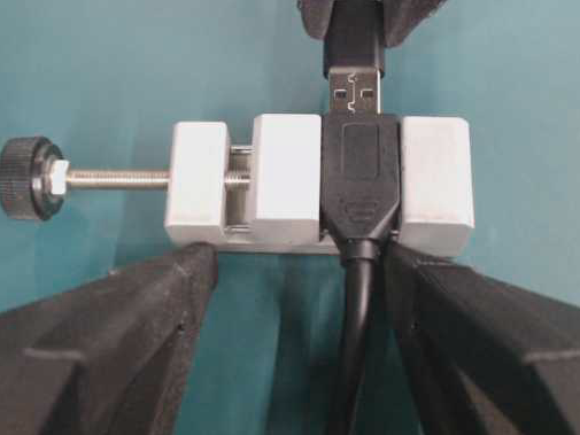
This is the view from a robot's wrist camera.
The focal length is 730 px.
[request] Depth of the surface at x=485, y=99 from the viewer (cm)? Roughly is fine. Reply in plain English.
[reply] Judging by eye, the surface at x=485, y=99 is 18cm from the camera.
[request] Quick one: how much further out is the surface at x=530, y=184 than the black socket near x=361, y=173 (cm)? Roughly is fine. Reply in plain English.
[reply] The distance from the camera to the surface at x=530, y=184 minus the distance to the black socket near x=361, y=173 comes out to 2cm.
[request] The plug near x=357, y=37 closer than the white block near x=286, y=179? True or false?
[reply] false
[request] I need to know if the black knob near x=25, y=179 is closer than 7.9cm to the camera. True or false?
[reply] false
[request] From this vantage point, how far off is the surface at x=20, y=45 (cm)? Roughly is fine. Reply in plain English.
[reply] The z-distance from the camera to the surface at x=20, y=45 is 19cm.
